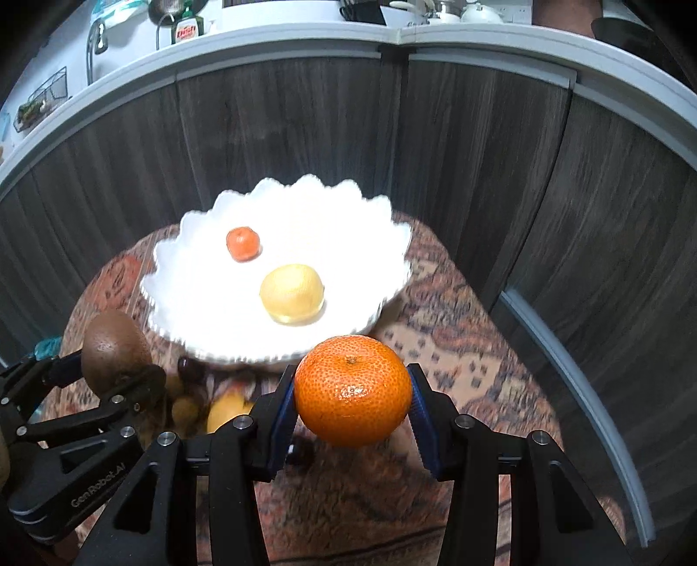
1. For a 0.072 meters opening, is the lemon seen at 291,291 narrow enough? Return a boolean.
True
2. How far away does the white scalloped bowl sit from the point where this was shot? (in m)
0.273 meters
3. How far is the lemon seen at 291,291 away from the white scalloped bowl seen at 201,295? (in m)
0.130 meters
